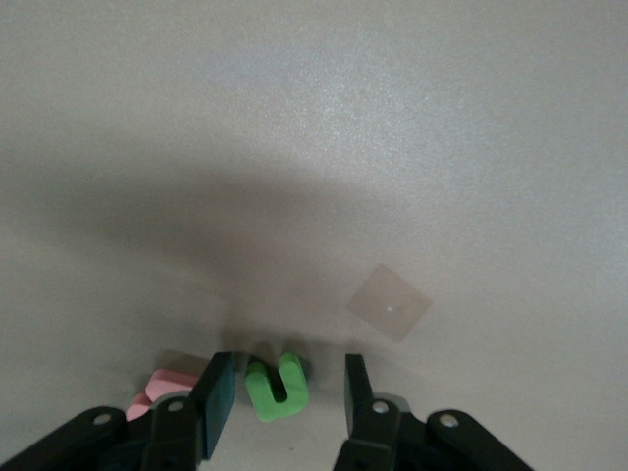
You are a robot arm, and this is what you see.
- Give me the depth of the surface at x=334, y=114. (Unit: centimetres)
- 14.6 centimetres
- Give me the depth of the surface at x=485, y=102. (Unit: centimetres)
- 15.0 centimetres
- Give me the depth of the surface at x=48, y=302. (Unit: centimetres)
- 15.1 centimetres
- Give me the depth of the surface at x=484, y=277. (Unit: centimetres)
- 16.4 centimetres
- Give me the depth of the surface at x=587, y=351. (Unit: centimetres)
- 17.5 centimetres
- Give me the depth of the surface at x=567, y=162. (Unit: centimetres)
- 15.7 centimetres
